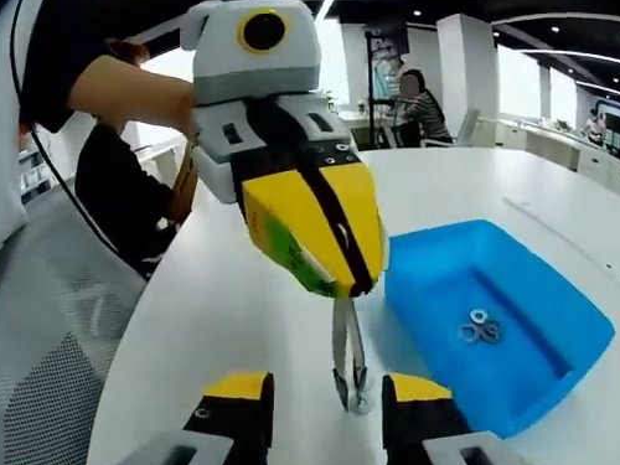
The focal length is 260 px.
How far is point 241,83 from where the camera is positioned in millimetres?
131

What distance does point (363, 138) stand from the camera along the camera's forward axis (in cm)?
260.9

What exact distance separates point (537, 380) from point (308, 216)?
0.19m

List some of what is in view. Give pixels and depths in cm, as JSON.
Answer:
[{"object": "blue container", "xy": [543, 292], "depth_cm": 14.0}]

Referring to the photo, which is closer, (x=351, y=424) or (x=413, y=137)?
(x=351, y=424)

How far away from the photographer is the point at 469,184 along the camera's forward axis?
448mm

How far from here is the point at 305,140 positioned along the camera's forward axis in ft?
0.38

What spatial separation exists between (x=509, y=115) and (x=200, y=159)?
215.22 inches

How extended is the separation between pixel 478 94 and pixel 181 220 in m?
4.35

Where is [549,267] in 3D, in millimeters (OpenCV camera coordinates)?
(182, 21, 136)

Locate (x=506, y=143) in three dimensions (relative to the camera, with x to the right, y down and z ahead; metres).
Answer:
(2.349, -1.169, 2.399)

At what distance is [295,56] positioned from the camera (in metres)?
0.13

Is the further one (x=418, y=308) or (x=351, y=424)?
(x=418, y=308)

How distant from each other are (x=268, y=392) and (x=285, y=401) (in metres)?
0.08

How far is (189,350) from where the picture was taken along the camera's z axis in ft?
0.62

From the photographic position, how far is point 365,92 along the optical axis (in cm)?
394.3

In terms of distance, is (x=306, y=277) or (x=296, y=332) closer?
(x=306, y=277)

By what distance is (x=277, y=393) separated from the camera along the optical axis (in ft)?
0.49
